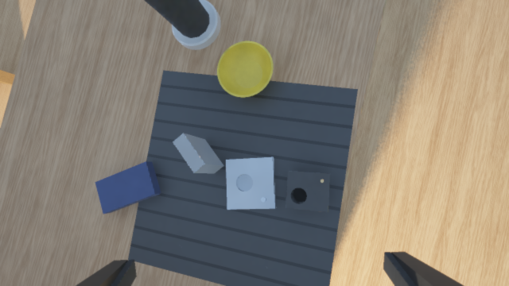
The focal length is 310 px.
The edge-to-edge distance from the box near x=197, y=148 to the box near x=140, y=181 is 0.089 meters.
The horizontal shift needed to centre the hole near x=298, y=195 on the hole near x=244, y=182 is 0.095 meters.
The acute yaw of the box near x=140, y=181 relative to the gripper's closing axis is 18 degrees.
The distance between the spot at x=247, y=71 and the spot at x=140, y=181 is 0.272 meters.
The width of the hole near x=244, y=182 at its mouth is 0.030 meters.
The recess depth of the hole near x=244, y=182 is 0.008 meters.
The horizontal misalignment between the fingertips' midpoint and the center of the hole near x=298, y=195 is 0.014 meters.
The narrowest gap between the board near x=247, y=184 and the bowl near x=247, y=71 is 0.102 meters.
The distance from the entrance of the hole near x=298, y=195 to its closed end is 0.040 meters.
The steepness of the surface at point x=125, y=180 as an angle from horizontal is 0 degrees.
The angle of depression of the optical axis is 76 degrees.
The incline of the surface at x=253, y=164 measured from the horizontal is 0 degrees.
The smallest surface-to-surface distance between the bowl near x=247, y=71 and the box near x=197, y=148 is 0.090 meters.
